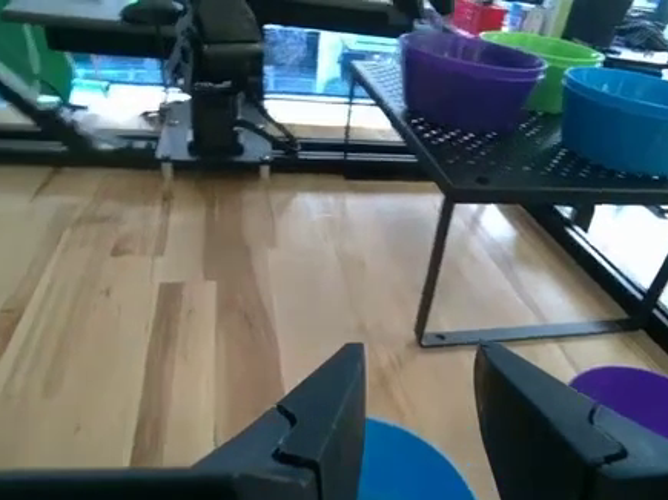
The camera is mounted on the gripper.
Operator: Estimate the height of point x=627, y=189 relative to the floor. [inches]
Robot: 5
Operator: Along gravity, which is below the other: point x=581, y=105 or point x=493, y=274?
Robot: point x=493, y=274
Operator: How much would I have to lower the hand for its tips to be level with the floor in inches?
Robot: 7
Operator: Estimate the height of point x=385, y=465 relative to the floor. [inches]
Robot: 1
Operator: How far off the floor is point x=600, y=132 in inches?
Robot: 6
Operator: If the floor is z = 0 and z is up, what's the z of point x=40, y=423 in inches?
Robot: 0
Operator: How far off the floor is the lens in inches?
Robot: 10
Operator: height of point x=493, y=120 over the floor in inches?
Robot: 6
